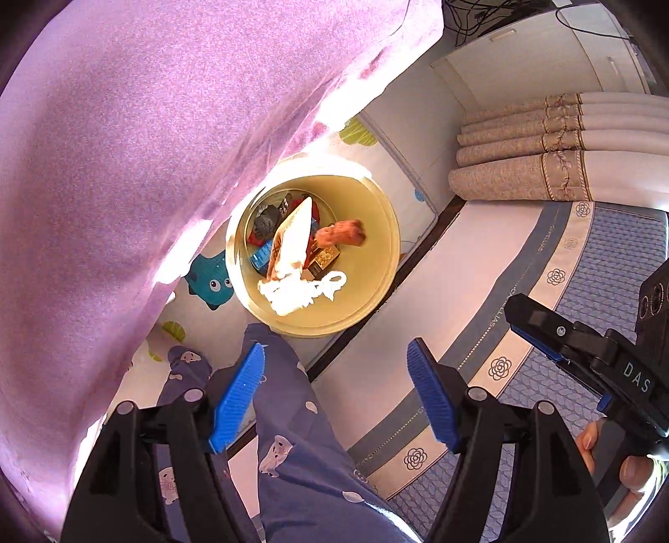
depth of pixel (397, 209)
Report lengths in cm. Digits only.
72.7
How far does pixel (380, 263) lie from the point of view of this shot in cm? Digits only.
47.4
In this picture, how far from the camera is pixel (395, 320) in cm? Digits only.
63.0
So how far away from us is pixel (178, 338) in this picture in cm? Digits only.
58.7
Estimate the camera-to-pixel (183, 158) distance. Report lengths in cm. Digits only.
10.8
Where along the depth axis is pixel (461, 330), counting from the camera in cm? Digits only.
44.7
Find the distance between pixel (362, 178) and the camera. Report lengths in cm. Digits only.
40.7
